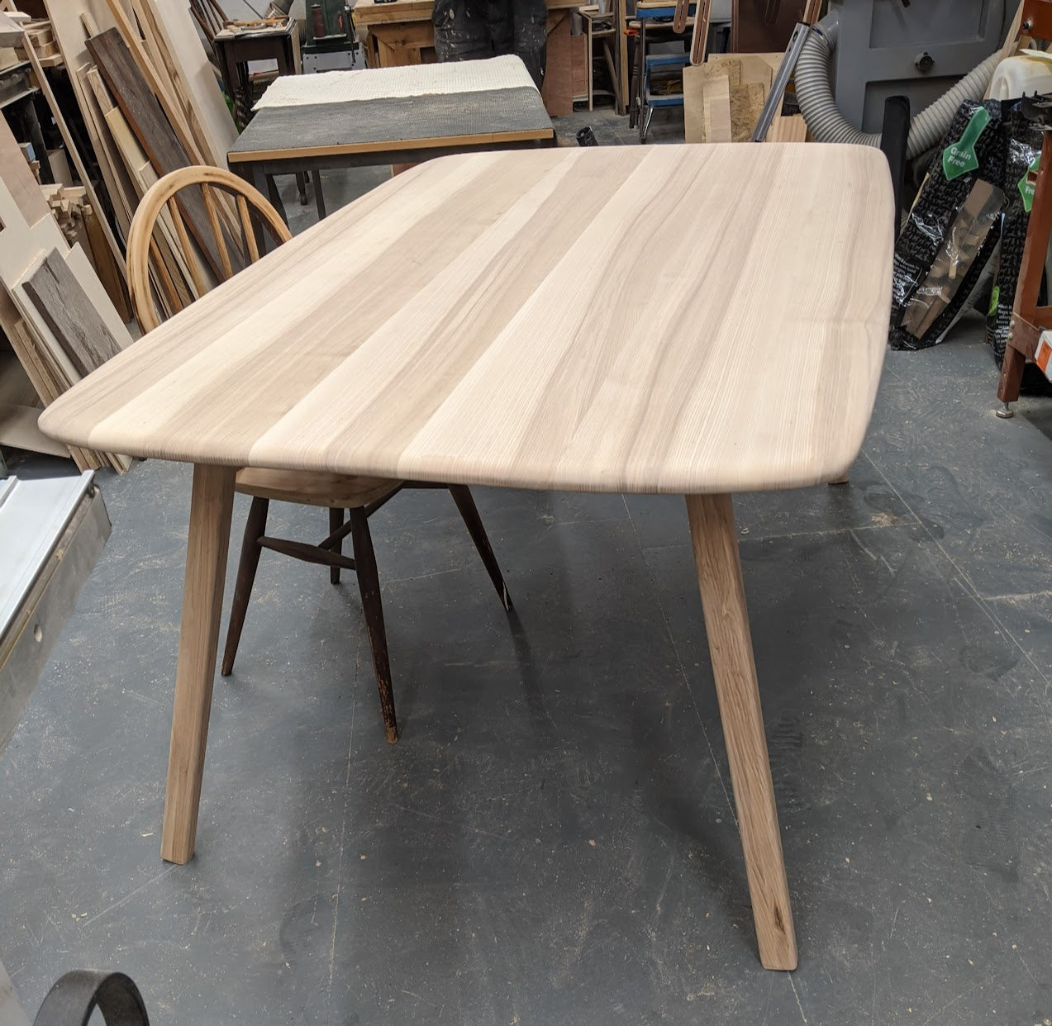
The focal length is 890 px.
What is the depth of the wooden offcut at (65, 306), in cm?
235.0
